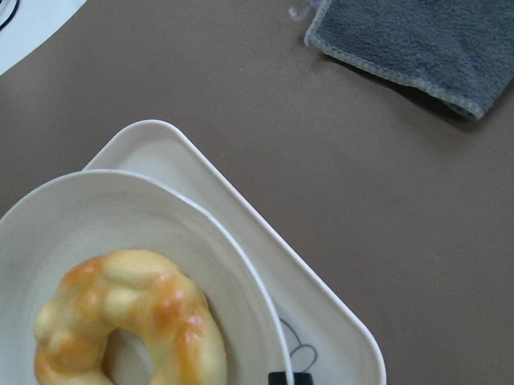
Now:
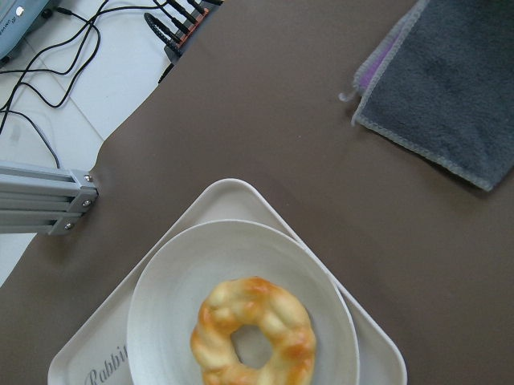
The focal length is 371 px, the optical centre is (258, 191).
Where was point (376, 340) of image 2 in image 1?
[339, 326]
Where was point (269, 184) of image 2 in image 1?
[201, 130]
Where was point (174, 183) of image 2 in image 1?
[78, 135]
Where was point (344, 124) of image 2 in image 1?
[296, 53]
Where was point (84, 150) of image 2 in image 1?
out of view
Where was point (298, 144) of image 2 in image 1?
[239, 79]
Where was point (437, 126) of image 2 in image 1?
[410, 43]
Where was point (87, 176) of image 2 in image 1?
out of view
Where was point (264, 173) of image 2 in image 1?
[195, 116]
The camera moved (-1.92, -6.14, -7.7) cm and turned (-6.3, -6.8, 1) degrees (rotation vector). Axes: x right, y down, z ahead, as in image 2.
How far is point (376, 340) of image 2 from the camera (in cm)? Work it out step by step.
In image 1: (339, 326)
Lens distortion: small
With the camera's turn undone = (339, 326) rotated by (6.3, 6.8, -1) degrees = (385, 283)
Shift in y = 283 - 340 = -57 px
Pixels from centre = 283 - 191 = 92 px
Depth = (focal length × move down - pixels from centre × move ahead) / shift = (371 × (-6.14) - 92 × (-7.7)) / (-57) = (-2277.94 - (-708.4)) / (-57) = -1569.54 / (-57) = 27.5 cm
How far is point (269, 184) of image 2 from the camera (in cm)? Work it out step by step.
In image 1: (201, 130)
Lens distortion: small
With the camera's turn undone = (201, 130) rotated by (6.3, 6.8, -1) degrees = (243, 89)
Shift in y = 89 - 184 = -95 px
Pixels from centre = 89 - 191 = -102 px
Depth = (focal length × move down - pixels from centre × move ahead) / shift = (371 × (-6.14) - (-102) × (-7.7)) / (-95) = (-2277.94 - 785.4) / (-95) = -3063.34 / (-95) = 32.2 cm
